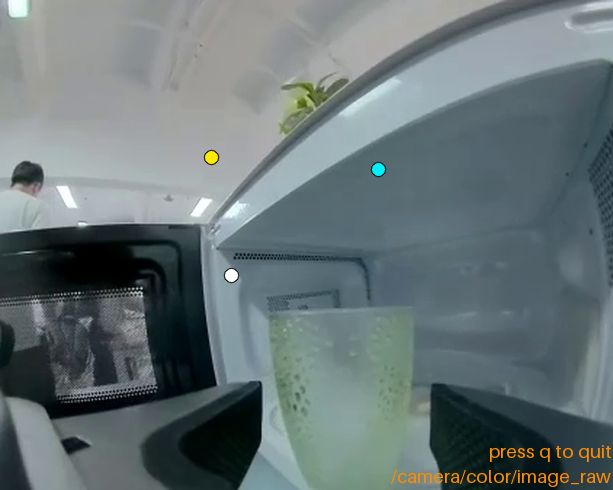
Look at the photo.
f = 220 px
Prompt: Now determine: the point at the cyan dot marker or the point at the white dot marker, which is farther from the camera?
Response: The point at the white dot marker, it's more distant.

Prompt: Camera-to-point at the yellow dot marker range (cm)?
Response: Its depth is about 281.4 centimeters.

